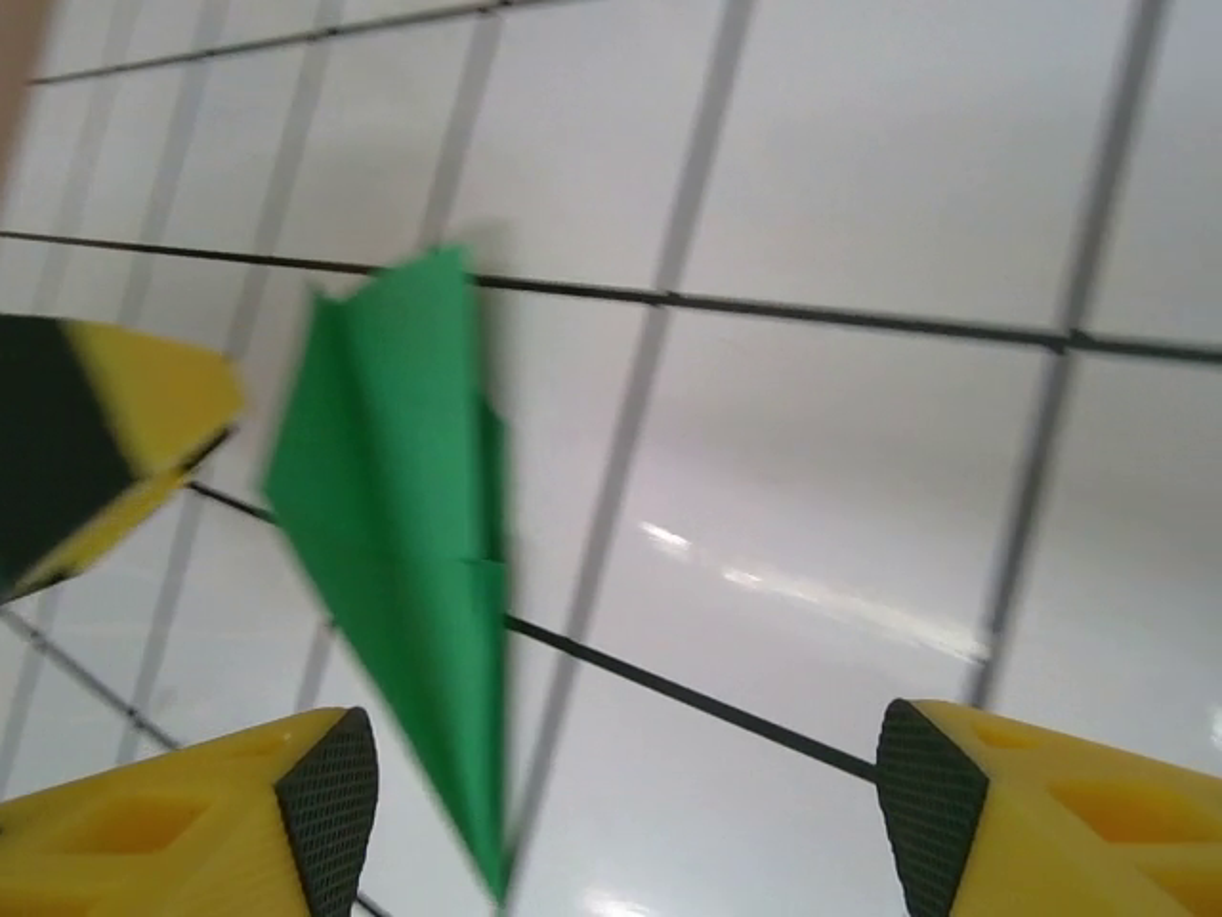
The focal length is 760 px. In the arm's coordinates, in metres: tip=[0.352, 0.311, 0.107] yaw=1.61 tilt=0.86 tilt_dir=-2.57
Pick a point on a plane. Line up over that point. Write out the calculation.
Plane: at (403, 537)
Spot straight below the gripper: (838, 700)
Error right in the image ≈ -0.125 m
Error up in the image ≈ 0.048 m
Image right, in the arm's axes = (cos(yaw), sin(yaw)) = (cos(1.61), sin(1.61)) = (-0.039, 0.999)
Image up, in the arm's axes = (-sin(yaw), cos(yaw)) = (-0.999, -0.039)
Move = error right × image right + error up × image up = -0.125 × (-0.039, 0.999) + 0.048 × (-0.999, -0.039) = (-0.043, -0.127) m
New position = tip + move = (0.352, 0.311) + (-0.043, -0.127) = (0.309, 0.184) m
Distance to move = √((-0.043)² + (-0.127)²) = 0.134 m
Already lined up (within 0.02 m)? 0.134 ≥ 0.02, so no
